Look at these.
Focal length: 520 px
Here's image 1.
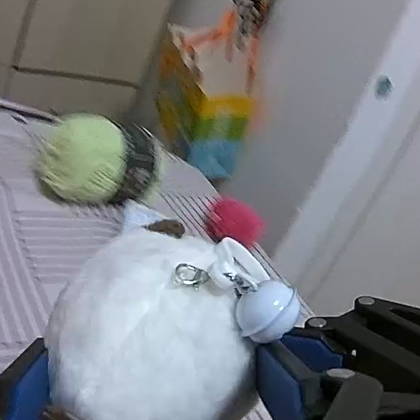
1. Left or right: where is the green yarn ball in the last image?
left
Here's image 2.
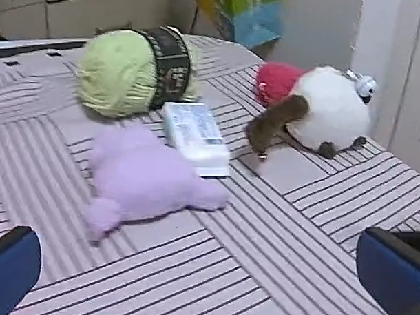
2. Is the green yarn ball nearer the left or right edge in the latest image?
left
